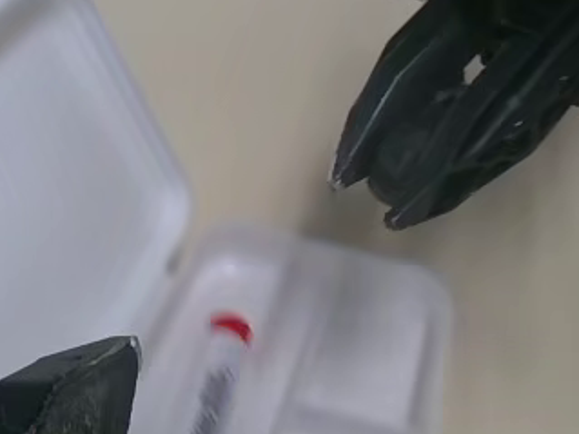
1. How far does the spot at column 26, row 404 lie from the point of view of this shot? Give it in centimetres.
7.4
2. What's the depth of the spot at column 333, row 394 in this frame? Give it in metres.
0.208
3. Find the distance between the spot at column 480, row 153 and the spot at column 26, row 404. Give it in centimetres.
12.3
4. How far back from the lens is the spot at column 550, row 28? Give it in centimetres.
18.2
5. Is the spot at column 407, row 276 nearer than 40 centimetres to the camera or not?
Yes
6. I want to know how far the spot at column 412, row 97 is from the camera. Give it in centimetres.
18.6
